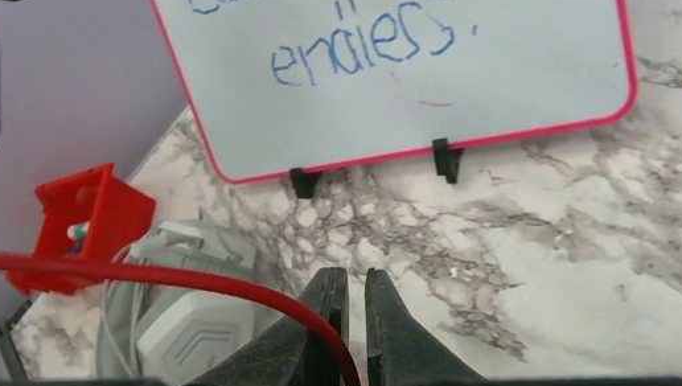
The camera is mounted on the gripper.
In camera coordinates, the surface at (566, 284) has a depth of 16.1 in.
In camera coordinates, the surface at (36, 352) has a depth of 28.0 in.
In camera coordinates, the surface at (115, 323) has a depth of 23.2 in.
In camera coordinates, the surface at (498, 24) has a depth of 16.9 in.
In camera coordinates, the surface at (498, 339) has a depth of 16.4 in.
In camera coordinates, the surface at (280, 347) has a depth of 3.6 in.
